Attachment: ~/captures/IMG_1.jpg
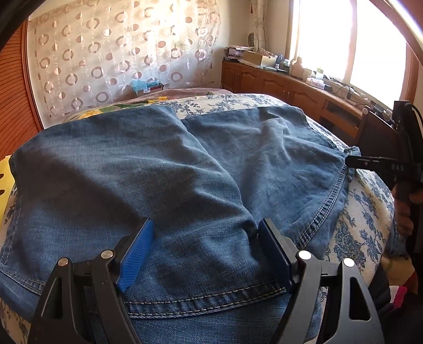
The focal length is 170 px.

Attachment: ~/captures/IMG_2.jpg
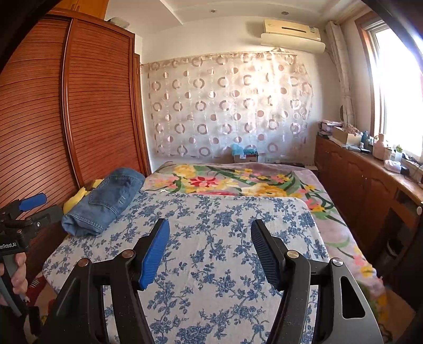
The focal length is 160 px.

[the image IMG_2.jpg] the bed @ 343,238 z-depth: 23.1 inches
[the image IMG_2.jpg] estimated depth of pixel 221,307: 7.0 inches
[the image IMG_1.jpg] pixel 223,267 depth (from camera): 3.4 inches
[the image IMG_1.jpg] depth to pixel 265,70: 57.2 inches
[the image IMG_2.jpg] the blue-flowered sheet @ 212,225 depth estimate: 14.0 inches
